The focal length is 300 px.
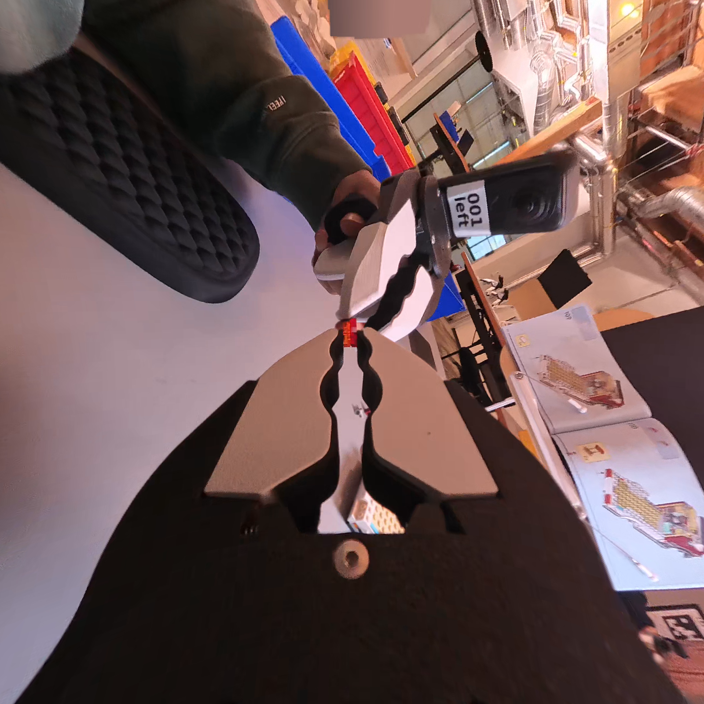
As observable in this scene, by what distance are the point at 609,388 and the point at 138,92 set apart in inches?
25.23

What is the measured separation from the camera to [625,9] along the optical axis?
101.32 inches

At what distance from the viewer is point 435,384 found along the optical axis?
0.094 m

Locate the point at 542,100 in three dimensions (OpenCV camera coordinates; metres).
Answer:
(2.791, -3.682, 4.327)

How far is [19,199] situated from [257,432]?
0.193 m

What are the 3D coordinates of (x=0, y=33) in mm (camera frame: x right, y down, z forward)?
(-141, -128, 119)

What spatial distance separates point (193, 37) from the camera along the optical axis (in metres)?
0.223

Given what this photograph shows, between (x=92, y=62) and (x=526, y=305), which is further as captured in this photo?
(x=526, y=305)

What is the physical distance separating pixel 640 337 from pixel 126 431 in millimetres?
628

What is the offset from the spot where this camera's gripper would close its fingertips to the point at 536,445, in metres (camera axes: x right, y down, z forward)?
(0.272, 0.146, 0.289)

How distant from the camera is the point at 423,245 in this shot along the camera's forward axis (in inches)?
8.02

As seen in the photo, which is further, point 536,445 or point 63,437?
point 536,445

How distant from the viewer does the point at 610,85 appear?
9.678 ft

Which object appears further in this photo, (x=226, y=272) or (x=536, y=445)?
(x=536, y=445)

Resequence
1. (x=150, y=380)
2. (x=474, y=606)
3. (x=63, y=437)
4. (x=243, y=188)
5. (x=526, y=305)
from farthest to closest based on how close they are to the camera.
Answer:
(x=526, y=305), (x=243, y=188), (x=150, y=380), (x=63, y=437), (x=474, y=606)

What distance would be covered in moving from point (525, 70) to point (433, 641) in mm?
6849

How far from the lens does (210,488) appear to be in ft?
0.211

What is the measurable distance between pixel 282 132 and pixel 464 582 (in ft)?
1.006

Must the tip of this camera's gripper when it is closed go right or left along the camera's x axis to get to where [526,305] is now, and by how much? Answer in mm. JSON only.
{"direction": "right", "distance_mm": 1207}

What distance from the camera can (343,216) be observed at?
0.191m

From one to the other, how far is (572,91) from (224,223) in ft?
17.154

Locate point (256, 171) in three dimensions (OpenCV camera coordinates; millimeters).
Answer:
(-91, -171, 279)

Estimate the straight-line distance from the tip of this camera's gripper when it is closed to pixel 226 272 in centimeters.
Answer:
13.7

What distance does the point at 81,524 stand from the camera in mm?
125

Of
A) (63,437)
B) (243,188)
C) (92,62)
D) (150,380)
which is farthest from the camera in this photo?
(243,188)

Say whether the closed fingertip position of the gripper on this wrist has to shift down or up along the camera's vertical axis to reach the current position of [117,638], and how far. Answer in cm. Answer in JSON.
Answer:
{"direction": "down", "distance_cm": 4.8}

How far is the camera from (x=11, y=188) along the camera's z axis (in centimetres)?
15.1
